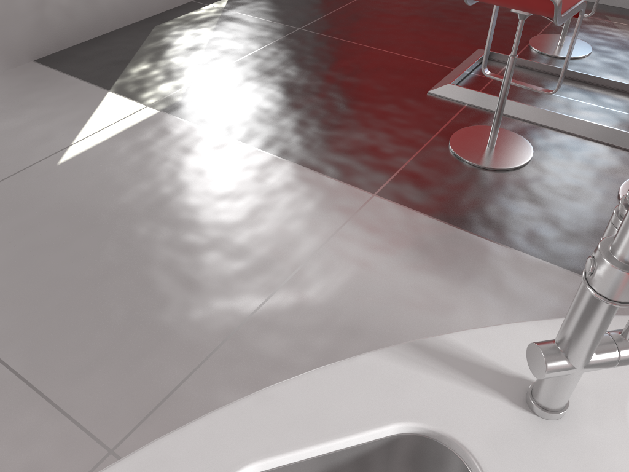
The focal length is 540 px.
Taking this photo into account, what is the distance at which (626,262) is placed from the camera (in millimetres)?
378

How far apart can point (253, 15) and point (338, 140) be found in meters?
1.97

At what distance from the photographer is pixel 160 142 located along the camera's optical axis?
2.83 meters

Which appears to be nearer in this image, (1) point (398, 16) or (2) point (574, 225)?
(2) point (574, 225)

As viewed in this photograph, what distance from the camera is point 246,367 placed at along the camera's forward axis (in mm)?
1774

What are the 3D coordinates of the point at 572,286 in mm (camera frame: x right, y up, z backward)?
(974, -191, -2054)

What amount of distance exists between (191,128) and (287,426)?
2.50m

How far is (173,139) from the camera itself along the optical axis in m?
2.86

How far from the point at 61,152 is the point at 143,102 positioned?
615 mm

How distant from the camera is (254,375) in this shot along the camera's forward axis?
1751mm

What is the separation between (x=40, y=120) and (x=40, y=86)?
1.46 ft

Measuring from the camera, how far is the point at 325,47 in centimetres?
379

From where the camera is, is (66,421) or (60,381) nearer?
(66,421)

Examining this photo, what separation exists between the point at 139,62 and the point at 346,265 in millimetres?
2316

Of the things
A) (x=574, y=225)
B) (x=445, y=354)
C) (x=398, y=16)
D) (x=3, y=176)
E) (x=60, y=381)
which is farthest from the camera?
(x=398, y=16)

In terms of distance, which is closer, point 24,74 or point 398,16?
point 24,74

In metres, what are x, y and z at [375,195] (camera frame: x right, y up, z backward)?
(0.28, 0.18, -2.49)

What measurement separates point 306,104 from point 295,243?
1.21m

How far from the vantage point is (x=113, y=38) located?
3.91 meters

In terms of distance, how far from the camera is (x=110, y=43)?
3.84 metres

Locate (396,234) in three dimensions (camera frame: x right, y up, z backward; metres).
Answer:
(0.34, 0.01, -2.28)

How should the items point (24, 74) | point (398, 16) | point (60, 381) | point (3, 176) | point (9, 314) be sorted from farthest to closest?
point (398, 16), point (24, 74), point (3, 176), point (9, 314), point (60, 381)

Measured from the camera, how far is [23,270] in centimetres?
212
